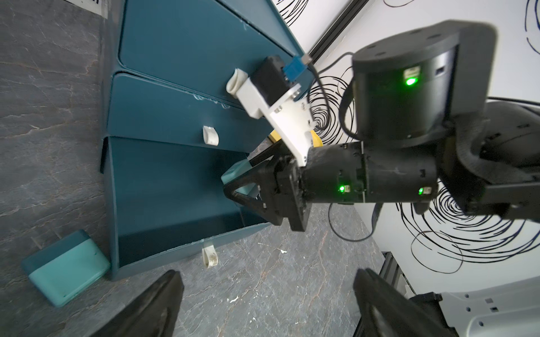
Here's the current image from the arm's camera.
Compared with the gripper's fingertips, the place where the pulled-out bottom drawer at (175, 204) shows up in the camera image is higher.
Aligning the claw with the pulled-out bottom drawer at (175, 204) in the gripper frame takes 131 mm to the left and 73 mm down.
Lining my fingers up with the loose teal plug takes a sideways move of 172 mm to the left.
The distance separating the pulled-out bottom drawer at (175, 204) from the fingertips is 218 mm.
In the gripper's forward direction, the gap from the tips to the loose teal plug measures 46 mm.
